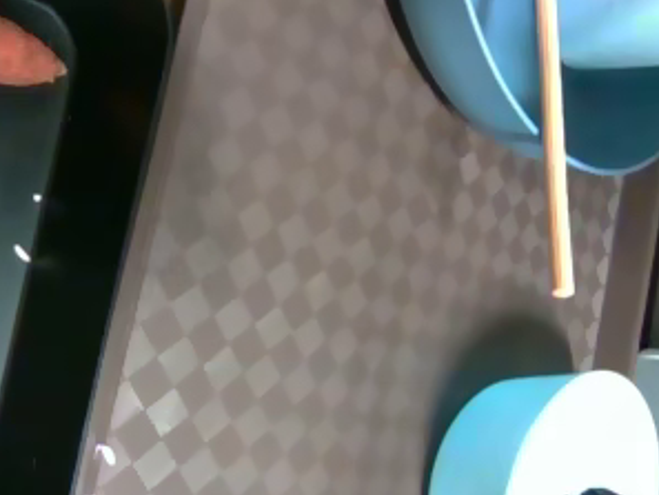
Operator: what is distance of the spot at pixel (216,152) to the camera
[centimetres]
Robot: 24
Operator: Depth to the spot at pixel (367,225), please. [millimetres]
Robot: 287
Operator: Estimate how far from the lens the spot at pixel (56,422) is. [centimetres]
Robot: 18
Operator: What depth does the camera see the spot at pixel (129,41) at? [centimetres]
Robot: 19
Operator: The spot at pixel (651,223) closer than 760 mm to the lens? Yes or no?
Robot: Yes
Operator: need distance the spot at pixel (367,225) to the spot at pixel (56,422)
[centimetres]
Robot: 15
